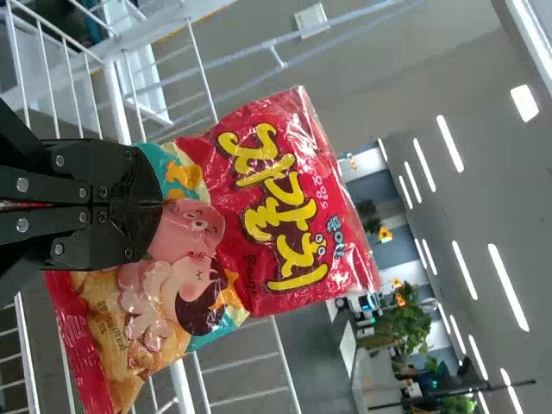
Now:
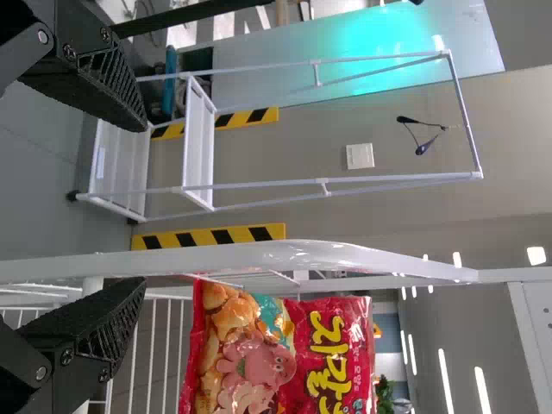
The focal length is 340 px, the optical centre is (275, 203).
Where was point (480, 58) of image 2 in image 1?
out of view
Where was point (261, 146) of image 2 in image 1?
[205, 43]
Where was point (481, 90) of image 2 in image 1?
out of view
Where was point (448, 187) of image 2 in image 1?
[412, 25]
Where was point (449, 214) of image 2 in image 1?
[419, 53]
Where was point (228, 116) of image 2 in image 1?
hidden
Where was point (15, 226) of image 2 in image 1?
out of view
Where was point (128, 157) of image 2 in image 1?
[65, 91]
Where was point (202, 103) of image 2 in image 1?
[124, 7]
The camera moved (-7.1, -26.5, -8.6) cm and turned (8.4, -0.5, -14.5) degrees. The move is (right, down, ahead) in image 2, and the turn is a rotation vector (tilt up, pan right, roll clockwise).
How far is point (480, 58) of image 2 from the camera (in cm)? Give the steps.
Match in image 1: out of view, so can't triangulate
Depth by eye ~ 159.7 cm
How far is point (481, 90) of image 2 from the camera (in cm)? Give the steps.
Match in image 1: out of view, so can't triangulate
Depth by eye ~ 152.1 cm
